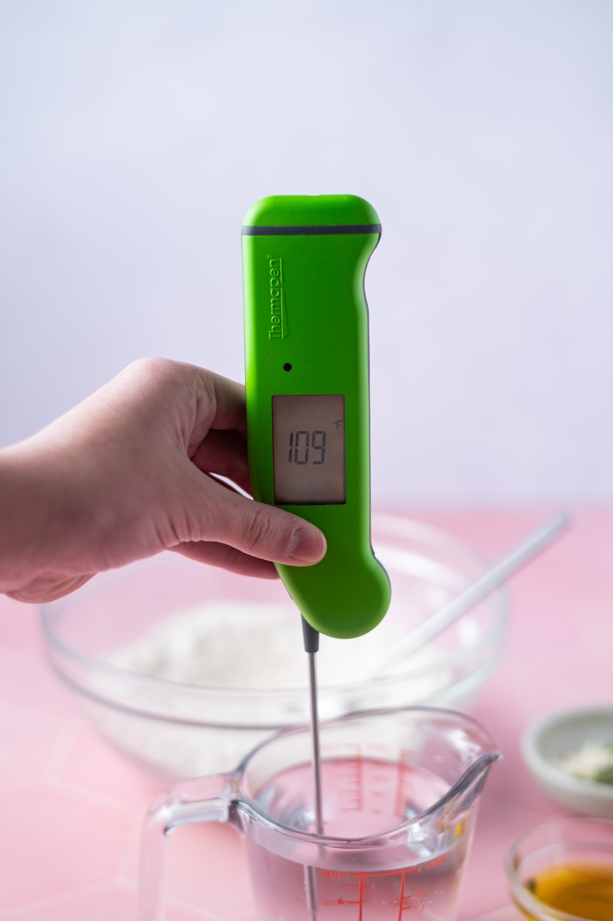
Query: farther from camera: the stainless steel rod seen at (315, 739) or the metal utensil handle seen at (475, 592)?
Result: The metal utensil handle, it's more distant.
Query: What's the biggest dimension of the glass mixing bowl seen at (259, 713)?
Result: Roughly 21.7 centimetres.
Query: what length is the gray rubber trim seen at (311, 229)
Result: Somewhere around 4.9 centimetres.
Query: Is the white flour in bowl seen at (253, 650) nearer to the camera than the thermapen thermometer seen at (314, 405), or the other way round?
Result: The thermapen thermometer, by the look of it.
Query: What size is the thermapen thermometer seen at (314, 405) along its longest edge?
Result: I'd guess 26.1 centimetres.
Query: How much is the distance from the metal utensil handle seen at (475, 592) to the glass mixing bowl seen at (259, 713)?
Result: approx 14.2 centimetres
Query: Longest visible extent of the white flour in bowl seen at (253, 650)?
Result: Estimated 18.0 centimetres.
